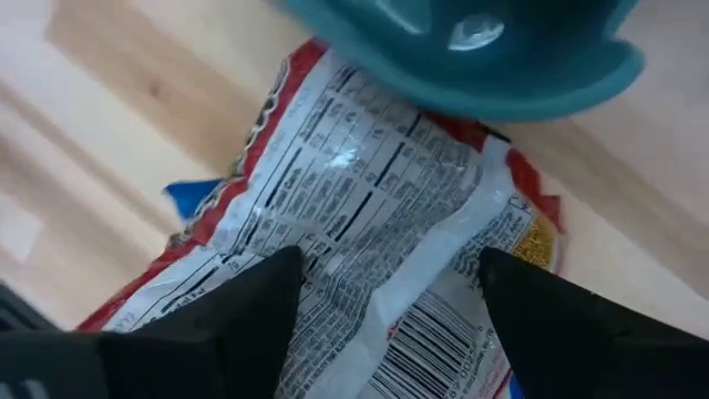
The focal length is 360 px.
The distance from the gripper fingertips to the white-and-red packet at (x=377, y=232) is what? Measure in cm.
1.1
